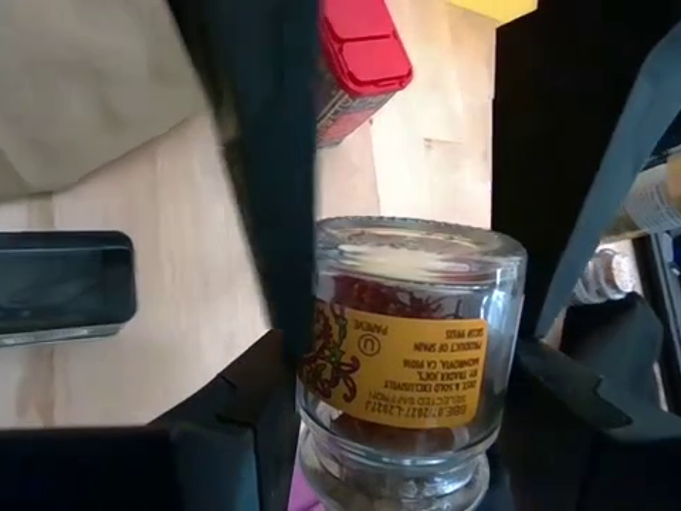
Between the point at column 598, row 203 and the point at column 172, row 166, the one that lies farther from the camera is the point at column 172, row 166.
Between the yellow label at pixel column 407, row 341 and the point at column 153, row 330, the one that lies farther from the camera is the point at column 153, row 330.
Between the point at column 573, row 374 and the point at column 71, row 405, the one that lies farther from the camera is the point at column 71, row 405.
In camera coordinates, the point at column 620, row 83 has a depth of 3.0 inches.
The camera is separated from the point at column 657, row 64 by 2.9 inches.
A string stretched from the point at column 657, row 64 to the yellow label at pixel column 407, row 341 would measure 2.4 inches.
